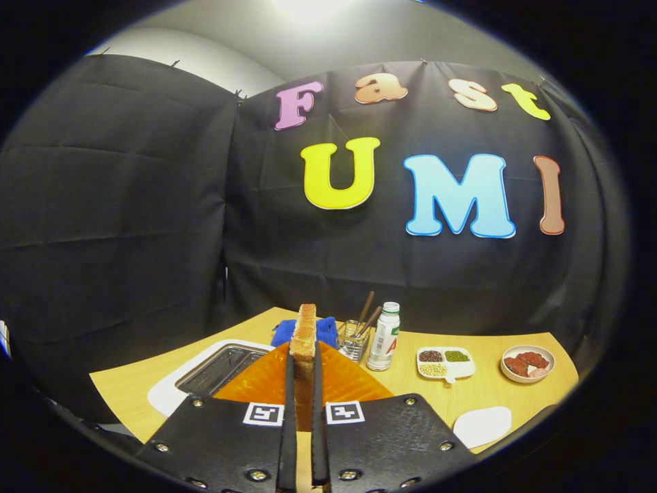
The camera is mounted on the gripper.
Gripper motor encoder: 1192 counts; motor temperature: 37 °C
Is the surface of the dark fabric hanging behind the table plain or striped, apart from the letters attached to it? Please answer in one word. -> Plain
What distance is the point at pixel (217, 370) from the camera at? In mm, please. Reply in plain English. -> From the viewpoint of this photo, the point at pixel (217, 370) is 239 mm away.
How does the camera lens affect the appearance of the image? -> The image has a wide, fisheye-like distortion with dark, rounded edges.
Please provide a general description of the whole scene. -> A gripper with orange fingers extends towards a light wooden table holding a white bottle, a glass containing sticks, a divided white dish, a bowl of reddish food and a white-rimmed tray. Behind the table, black fabric displays large colourful letters spelling "Fast UMI".
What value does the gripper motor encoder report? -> The gripper motor encoder reports 1192 counts.
